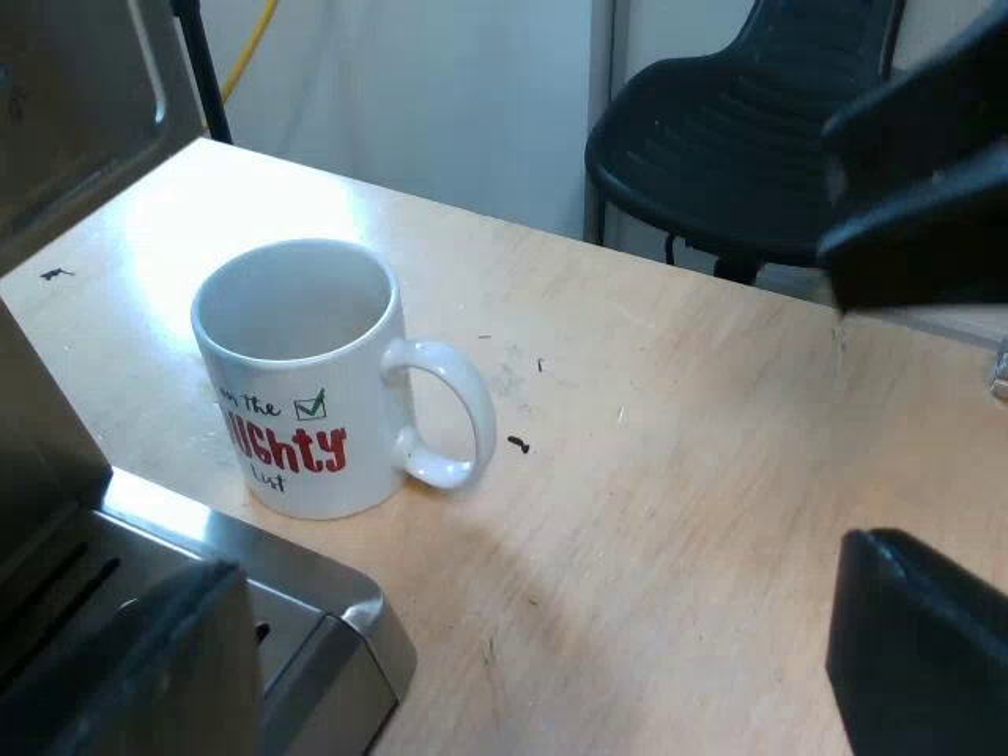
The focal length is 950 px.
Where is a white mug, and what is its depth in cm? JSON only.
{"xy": [307, 378], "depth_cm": 35.3}
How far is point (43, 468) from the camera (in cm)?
33.5
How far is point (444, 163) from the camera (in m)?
1.35
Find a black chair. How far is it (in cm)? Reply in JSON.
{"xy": [741, 126], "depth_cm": 97.6}
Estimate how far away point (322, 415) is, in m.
0.37
